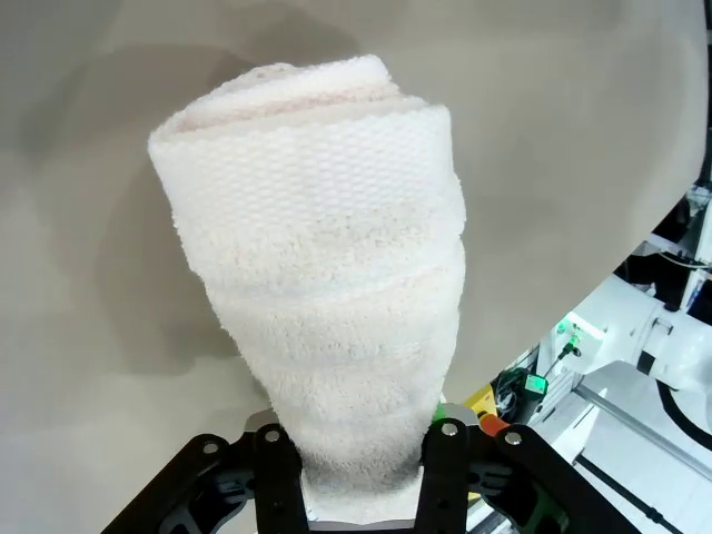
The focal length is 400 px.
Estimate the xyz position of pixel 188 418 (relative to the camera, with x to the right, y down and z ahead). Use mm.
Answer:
(-70, 61, 153)

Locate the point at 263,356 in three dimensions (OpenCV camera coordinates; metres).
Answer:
(-0.020, 0.018, 0.086)

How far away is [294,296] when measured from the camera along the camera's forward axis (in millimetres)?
77

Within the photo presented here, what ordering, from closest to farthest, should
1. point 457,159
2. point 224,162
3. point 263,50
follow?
1. point 224,162
2. point 263,50
3. point 457,159

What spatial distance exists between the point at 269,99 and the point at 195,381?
118 mm

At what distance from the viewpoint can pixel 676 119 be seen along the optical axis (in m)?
0.329

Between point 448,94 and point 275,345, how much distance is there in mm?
133

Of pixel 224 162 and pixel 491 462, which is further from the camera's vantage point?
pixel 491 462

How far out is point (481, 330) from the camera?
0.783 ft

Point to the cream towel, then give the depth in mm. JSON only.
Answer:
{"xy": [323, 278], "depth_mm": 76}

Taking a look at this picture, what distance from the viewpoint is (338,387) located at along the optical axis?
0.088 metres

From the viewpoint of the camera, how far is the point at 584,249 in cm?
27.9

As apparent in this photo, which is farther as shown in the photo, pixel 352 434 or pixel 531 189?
pixel 531 189

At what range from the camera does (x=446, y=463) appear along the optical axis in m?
0.090

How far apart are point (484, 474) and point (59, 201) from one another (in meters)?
0.147

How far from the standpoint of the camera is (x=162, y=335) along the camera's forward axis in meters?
0.134

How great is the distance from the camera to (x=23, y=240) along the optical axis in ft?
0.314

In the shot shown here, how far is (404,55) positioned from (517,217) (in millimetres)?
117
